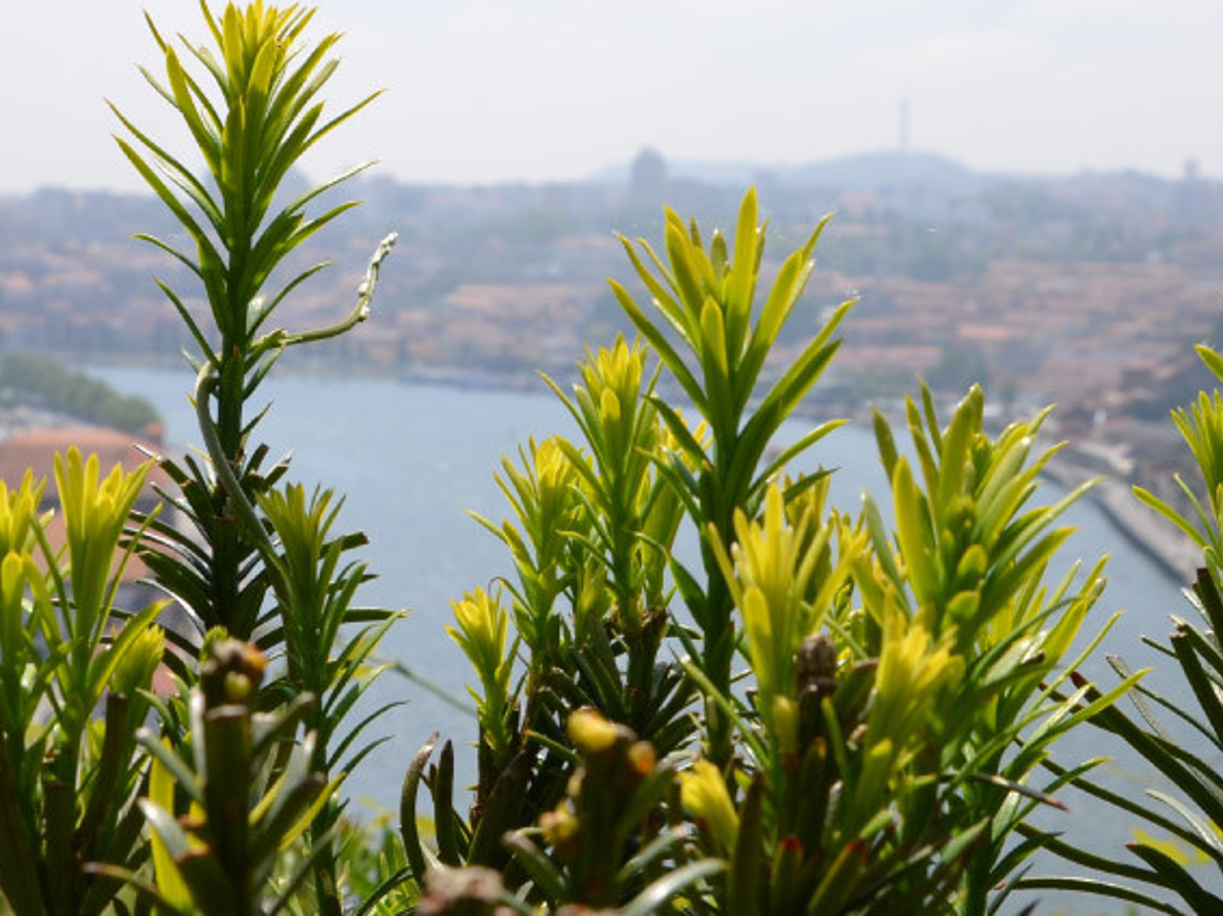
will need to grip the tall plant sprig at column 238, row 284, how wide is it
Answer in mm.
Something like 65 mm.
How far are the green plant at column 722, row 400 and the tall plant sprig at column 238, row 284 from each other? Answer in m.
Somewhere around 0.155 m.
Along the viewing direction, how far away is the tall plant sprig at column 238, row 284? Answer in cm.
Somewhere near 60.3 cm.
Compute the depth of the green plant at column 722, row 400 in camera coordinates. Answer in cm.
The green plant at column 722, row 400 sits about 57.3 cm away.
